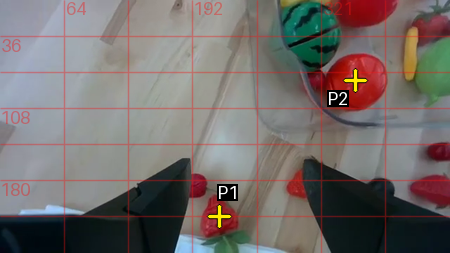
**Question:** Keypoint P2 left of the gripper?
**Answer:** Nope.

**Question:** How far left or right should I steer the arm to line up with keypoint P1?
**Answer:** Left by 17 millimetres.

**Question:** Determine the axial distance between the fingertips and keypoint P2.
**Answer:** 112 millimetres.

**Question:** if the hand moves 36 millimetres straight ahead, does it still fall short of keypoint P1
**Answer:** Yep.

